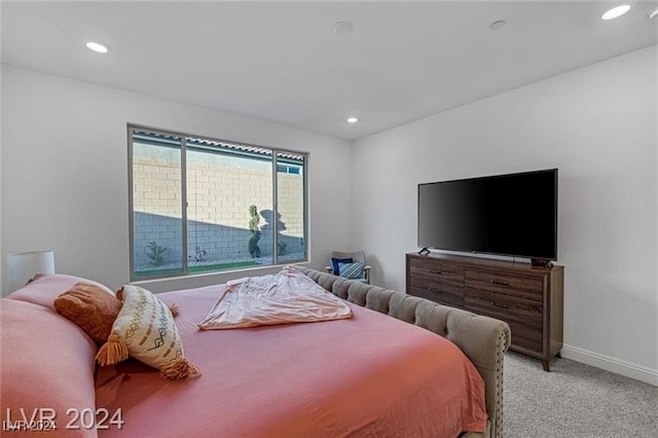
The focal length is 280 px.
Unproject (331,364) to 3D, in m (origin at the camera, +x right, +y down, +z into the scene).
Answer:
(0.01, 0.63, 1.22)

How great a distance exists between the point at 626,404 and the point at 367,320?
6.62ft

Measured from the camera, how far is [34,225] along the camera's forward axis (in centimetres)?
255

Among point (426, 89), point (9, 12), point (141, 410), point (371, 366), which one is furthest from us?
point (426, 89)

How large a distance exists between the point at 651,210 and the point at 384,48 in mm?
2506

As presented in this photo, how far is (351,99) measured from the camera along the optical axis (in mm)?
3266

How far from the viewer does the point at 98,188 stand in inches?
112

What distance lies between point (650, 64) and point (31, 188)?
5349mm

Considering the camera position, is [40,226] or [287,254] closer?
[40,226]

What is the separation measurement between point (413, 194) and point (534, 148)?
4.85ft

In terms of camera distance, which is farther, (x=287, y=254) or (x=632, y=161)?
(x=287, y=254)

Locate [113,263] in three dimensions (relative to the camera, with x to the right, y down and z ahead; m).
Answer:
(-2.24, 0.46, 2.93)

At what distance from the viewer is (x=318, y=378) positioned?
1119mm

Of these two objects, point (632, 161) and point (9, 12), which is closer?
point (9, 12)

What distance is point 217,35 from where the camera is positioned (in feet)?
6.91

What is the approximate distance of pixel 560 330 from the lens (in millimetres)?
2627

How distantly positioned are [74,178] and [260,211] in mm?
2062

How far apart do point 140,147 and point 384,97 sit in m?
2.84

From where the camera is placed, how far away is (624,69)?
2373mm

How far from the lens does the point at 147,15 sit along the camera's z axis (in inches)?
74.7

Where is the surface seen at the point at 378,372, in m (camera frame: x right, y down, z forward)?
(0.21, 0.64, 1.18)

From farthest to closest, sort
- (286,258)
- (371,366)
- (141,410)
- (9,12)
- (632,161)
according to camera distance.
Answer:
(286,258)
(632,161)
(9,12)
(371,366)
(141,410)

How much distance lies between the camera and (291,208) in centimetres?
445
